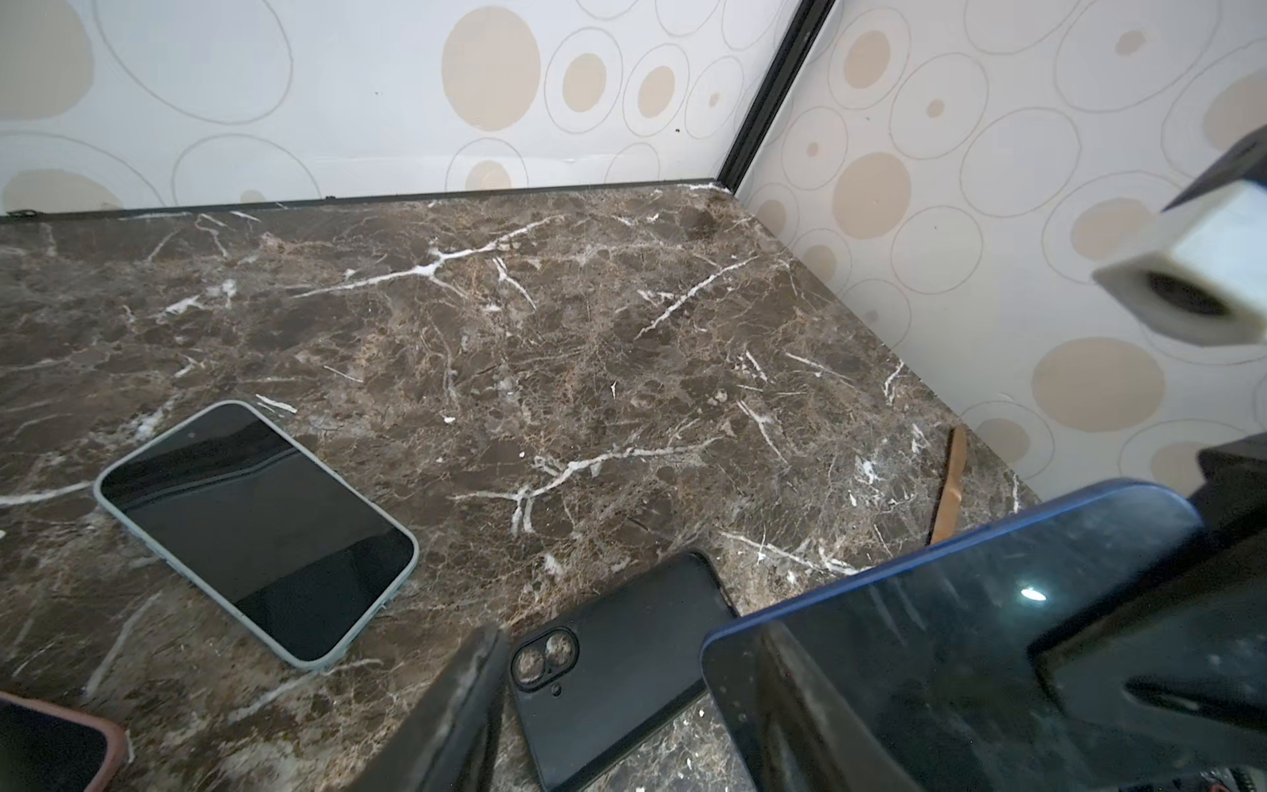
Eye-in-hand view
[request] To slide the blue-edged phone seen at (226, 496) to the nearest side edge of the photo, which way should it move, left or right?
[reply] left
[request] If this photo were flipped left-to-right, on which side would the blue-edged phone appear, right or left?
[reply] right
